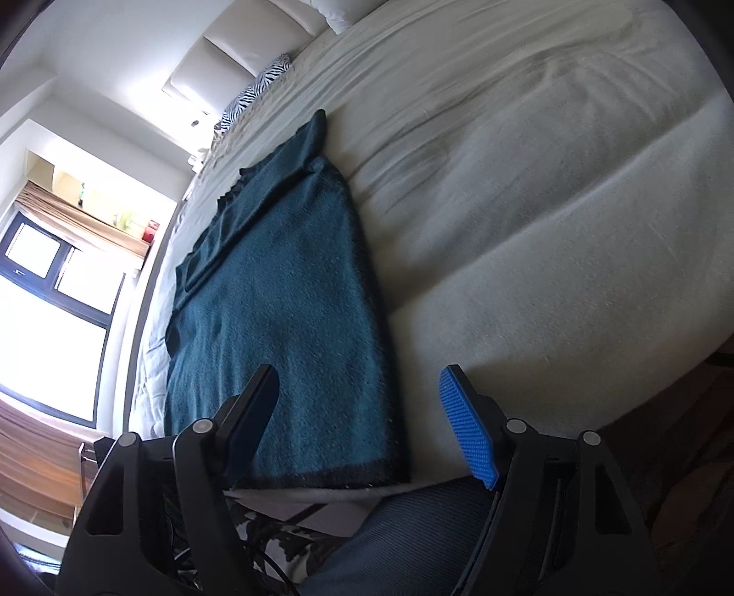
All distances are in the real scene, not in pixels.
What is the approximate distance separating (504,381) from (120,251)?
10.532 ft

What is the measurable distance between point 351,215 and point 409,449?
0.677 feet

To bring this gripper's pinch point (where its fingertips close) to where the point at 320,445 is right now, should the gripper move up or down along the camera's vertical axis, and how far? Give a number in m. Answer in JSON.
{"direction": "down", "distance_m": 0.072}

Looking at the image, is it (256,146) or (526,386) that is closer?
(526,386)

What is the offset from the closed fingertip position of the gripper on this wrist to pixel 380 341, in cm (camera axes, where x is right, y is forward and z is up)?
(1.4, 6.1, 0.6)

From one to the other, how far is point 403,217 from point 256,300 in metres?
0.20

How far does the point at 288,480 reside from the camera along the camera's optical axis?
195 mm

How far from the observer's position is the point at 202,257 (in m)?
0.54

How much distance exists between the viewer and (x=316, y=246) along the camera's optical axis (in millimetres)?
283

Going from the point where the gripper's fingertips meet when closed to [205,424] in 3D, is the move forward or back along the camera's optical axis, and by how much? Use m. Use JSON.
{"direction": "back", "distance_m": 0.058}

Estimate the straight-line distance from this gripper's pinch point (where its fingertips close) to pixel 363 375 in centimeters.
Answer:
6.1

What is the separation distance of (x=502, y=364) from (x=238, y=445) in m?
0.13

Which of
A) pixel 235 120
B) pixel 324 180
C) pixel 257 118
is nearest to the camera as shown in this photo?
pixel 324 180

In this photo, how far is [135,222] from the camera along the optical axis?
7.097 feet

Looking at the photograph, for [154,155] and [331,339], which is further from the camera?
[154,155]

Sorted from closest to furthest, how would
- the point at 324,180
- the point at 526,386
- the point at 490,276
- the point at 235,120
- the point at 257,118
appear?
the point at 526,386
the point at 490,276
the point at 324,180
the point at 257,118
the point at 235,120

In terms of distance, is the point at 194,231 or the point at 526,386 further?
the point at 194,231

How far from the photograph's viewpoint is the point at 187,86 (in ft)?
4.49

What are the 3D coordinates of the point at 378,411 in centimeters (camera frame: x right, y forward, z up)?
(1.2, 16.6, -7.1)

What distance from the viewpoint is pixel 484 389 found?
13.8 cm

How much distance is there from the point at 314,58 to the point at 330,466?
4.437 ft

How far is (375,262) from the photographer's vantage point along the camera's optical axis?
23.5 cm

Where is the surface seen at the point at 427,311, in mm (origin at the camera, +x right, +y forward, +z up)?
(45, 185, -10)

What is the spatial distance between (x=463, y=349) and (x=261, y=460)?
20.5 centimetres

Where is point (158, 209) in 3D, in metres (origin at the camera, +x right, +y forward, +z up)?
(-1.866, 2.084, 0.805)

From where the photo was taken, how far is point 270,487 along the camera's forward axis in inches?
8.21

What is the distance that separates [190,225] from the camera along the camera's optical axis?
0.85 m
